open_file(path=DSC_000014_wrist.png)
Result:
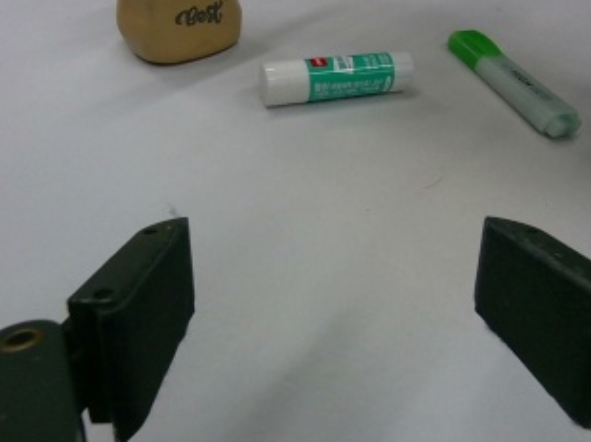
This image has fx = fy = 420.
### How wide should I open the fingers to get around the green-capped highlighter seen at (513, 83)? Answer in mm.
24 millimeters

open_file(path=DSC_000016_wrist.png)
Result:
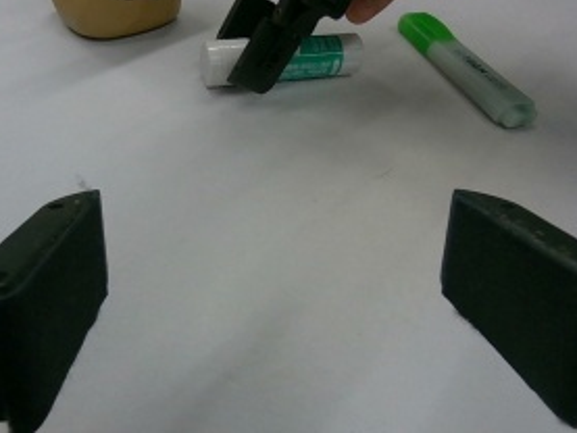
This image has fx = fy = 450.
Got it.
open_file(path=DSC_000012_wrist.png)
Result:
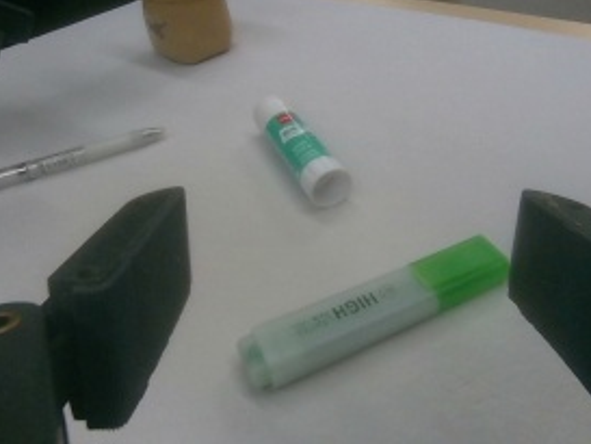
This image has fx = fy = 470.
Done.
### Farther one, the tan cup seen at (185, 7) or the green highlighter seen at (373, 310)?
the tan cup

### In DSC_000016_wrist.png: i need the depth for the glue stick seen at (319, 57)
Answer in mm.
267 millimeters

